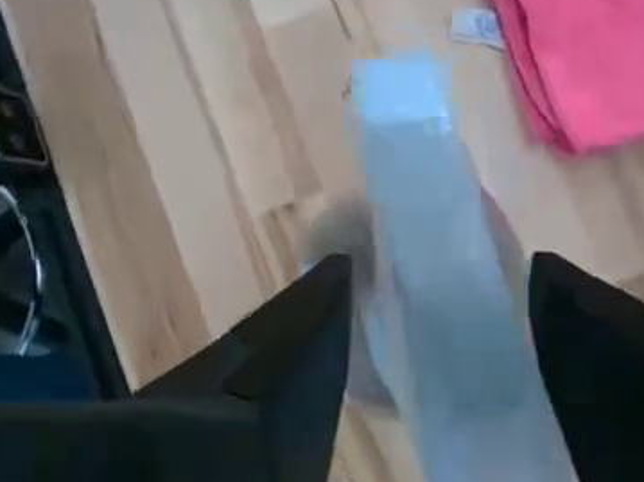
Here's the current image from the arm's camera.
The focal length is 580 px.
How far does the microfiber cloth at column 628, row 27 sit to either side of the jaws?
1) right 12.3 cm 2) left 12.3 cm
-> 1
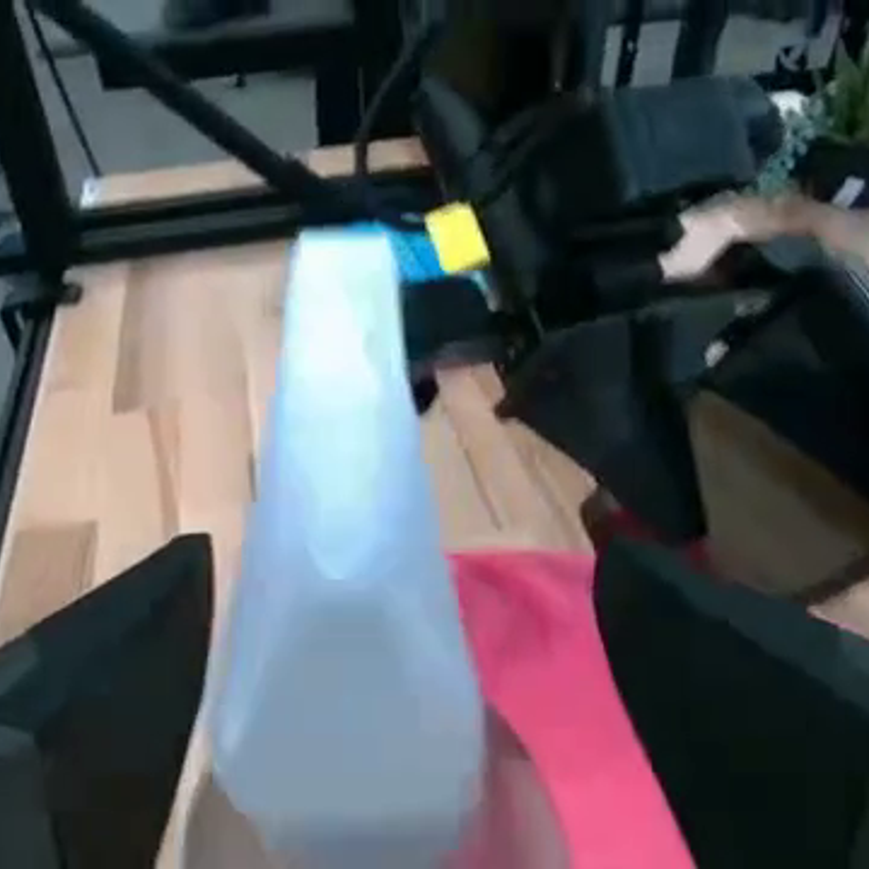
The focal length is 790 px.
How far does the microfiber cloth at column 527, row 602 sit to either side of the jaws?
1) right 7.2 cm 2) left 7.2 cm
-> 1
